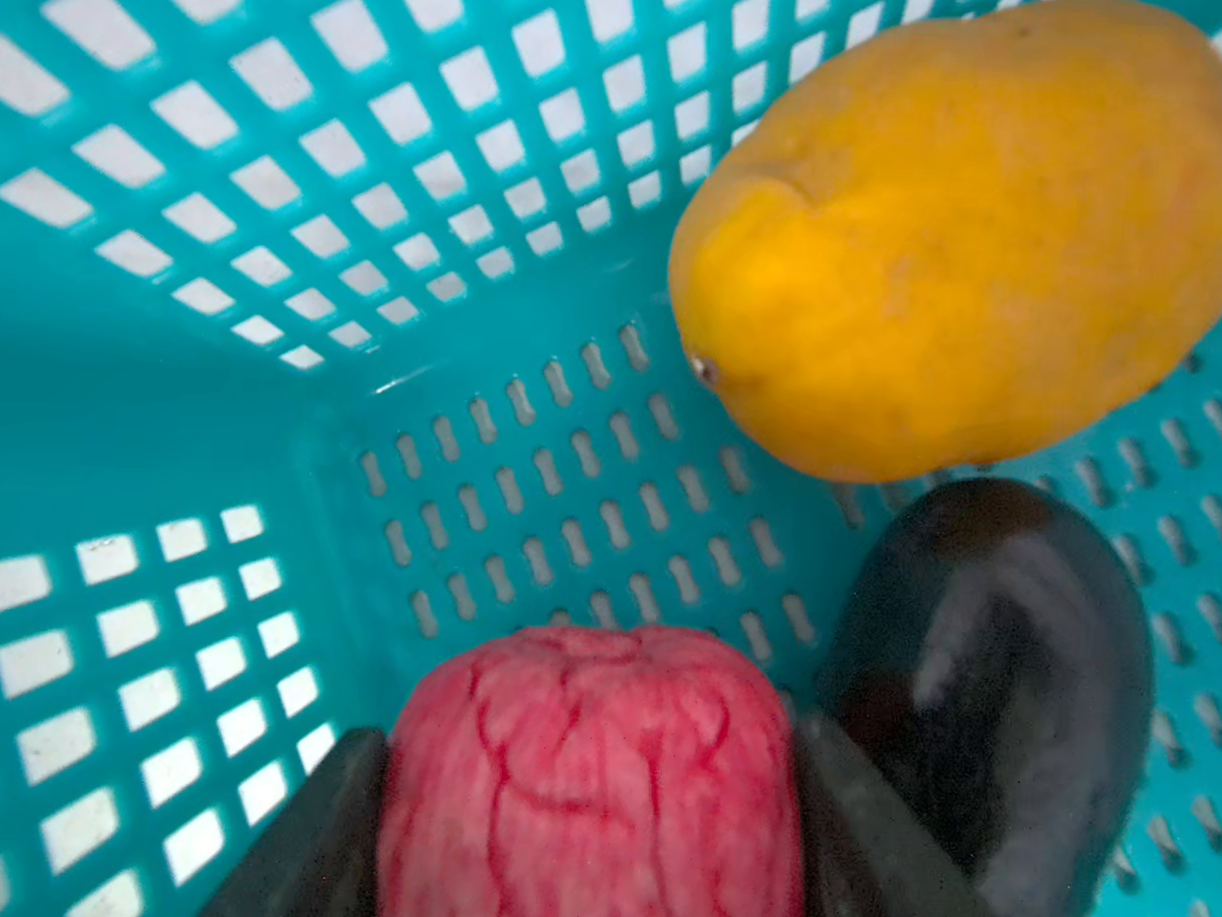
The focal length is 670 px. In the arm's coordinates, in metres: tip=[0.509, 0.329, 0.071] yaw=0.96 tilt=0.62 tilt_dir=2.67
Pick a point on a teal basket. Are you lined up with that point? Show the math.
Teal basket: pixel (178, 137)
Where the gripper would land, going straight down: (575, 758)
Gap right in the picture ≈ -0.045 m
Gap up in the picture ≈ 0.075 m
Picture right, in the arm's axes = (cos(yaw), sin(yaw)) = (cos(0.96), sin(0.96)) = (0.574, 0.819)
Picture up, in the arm's axes = (-sin(yaw), cos(yaw)) = (-0.819, 0.574)
Move = gap right × picture right + gap up × picture up = -0.045 × (0.574, 0.819) + 0.075 × (-0.819, 0.574) = (-0.087, 0.006) m
Target = tip + move = (0.509, 0.329) + (-0.087, 0.006) = (0.422, 0.335) m
Distance to move = √((-0.087)² + 0.006²) = 0.087 m
Lined up (within 0.02 m)? 0.087 ≥ 0.02, so no
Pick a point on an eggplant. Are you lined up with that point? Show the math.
Eggplant: pixel (983, 678)
Where the gripper would land, going straight down: (575, 758)
Gap right in the picture ≈ 0.058 m
Gap up in the picture ≈ 0.009 m
Picture right, in the arm's axes = (cos(yaw), sin(yaw)) = (cos(0.96), sin(0.96)) = (0.574, 0.819)
Picture up, in the arm's axes = (-sin(yaw), cos(yaw)) = (-0.819, 0.574)
Move = gap right × picture right + gap up × picture up = 0.058 × (0.574, 0.819) + 0.009 × (-0.819, 0.574) = (0.026, 0.053) m
Target = tip + move = (0.509, 0.329) + (0.026, 0.053) = (0.535, 0.382) m
Distance to move = √(0.026² + 0.053²) = 0.059 m
Lined up (within 0.02 m)? 0.059 ≥ 0.02, so no
